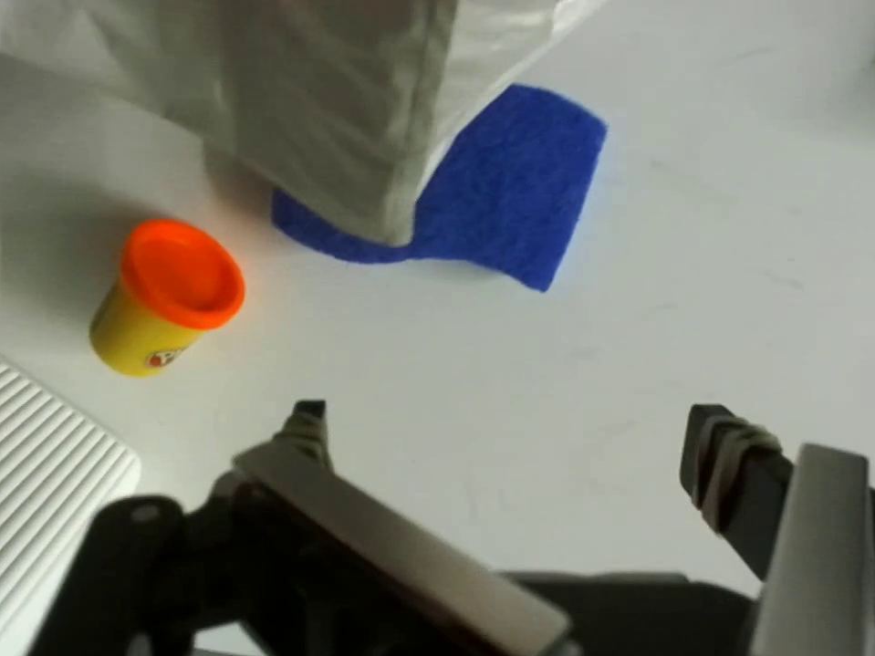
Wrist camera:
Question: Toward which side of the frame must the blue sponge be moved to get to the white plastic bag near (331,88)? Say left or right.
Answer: left

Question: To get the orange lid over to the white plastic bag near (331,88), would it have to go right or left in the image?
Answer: right

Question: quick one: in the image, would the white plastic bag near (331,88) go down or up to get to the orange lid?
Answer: down

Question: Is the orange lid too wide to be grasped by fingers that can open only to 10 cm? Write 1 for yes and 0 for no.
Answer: 0

